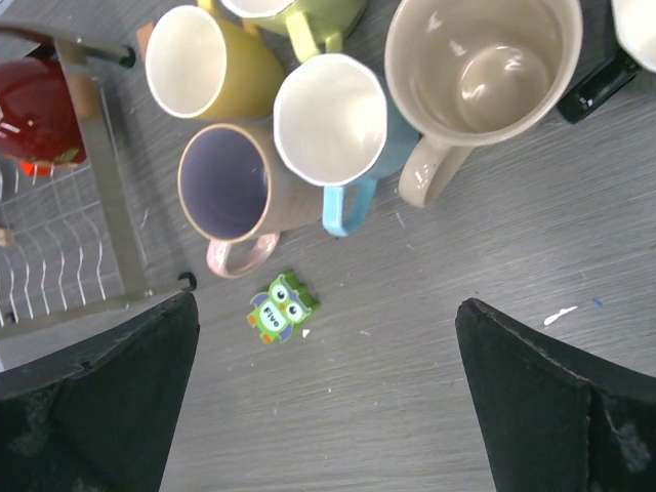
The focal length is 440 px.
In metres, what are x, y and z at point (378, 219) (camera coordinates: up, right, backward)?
(0.023, 0.046, -0.398)

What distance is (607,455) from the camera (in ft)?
0.22

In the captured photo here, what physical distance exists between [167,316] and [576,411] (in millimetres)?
101

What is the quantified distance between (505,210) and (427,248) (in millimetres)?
71

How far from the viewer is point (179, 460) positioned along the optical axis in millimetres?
566

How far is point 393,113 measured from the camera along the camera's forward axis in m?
0.27

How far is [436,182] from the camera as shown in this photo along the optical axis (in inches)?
10.28

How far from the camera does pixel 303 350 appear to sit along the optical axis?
17.94 inches

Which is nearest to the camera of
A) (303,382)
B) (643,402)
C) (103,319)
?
(643,402)

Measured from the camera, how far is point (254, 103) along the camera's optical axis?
378 millimetres

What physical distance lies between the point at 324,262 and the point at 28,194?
0.47 m

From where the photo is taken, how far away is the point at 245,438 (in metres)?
0.51

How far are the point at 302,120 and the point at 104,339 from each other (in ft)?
0.75

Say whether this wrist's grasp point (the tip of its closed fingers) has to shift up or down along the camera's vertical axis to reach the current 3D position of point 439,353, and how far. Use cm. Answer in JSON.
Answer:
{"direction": "down", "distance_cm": 7.5}

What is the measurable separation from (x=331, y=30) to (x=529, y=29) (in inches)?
5.55

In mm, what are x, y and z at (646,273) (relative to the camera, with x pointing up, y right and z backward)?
(-20, 229, -313)

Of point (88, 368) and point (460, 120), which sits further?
point (460, 120)

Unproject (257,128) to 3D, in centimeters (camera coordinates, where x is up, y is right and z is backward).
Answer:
(8.3, -5.0, -31.6)

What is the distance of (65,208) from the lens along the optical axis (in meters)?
0.59

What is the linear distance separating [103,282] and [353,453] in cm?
38.3

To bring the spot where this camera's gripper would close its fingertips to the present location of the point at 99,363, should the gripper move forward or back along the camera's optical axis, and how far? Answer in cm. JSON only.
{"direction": "back", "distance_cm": 6.1}

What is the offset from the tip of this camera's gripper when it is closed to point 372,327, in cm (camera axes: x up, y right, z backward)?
(-5.7, 4.3, -26.8)

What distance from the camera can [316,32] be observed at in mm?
331

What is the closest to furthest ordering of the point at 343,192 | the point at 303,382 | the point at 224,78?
the point at 343,192 < the point at 224,78 < the point at 303,382

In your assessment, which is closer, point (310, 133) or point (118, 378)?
point (118, 378)

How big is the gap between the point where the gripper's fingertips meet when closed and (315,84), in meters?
0.18

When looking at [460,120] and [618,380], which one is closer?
[618,380]
